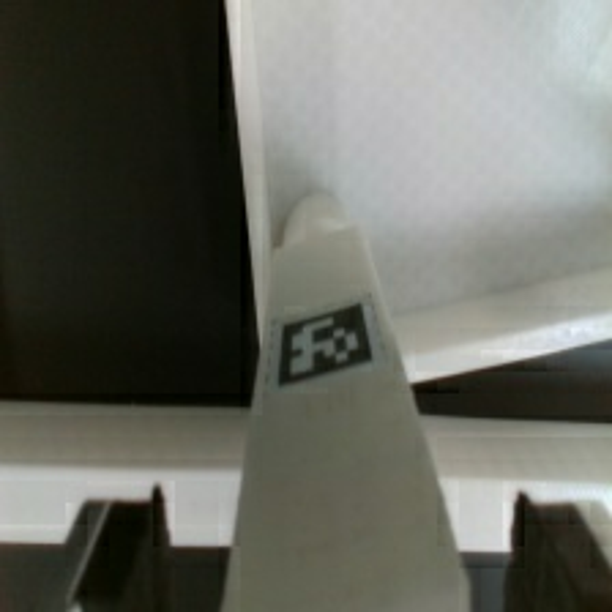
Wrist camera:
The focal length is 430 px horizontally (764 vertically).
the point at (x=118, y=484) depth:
169mm.
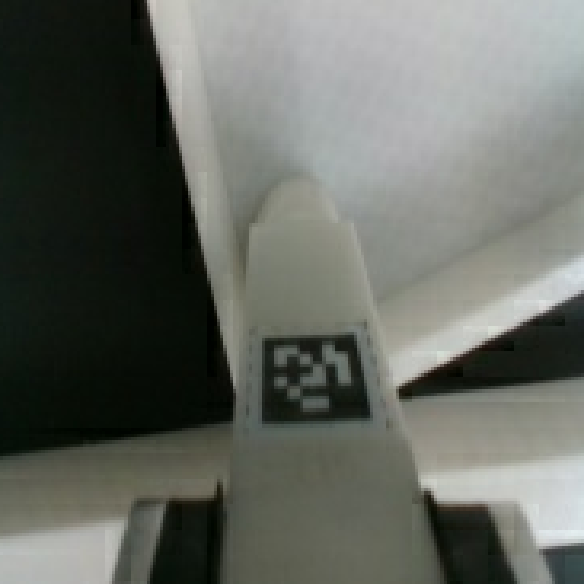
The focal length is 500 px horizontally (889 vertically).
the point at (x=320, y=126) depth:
170mm.
